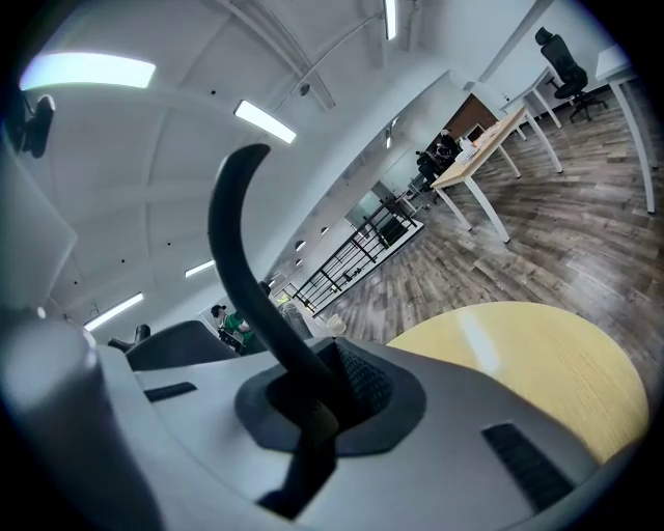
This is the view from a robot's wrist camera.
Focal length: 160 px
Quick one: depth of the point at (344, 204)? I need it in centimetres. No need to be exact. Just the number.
477
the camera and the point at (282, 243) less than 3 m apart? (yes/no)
no
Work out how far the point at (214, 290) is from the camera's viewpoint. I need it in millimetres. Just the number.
3772
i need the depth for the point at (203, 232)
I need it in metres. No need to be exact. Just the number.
3.22
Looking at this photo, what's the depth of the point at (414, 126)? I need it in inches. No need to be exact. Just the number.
141
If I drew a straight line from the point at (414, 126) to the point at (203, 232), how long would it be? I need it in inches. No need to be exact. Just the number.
262
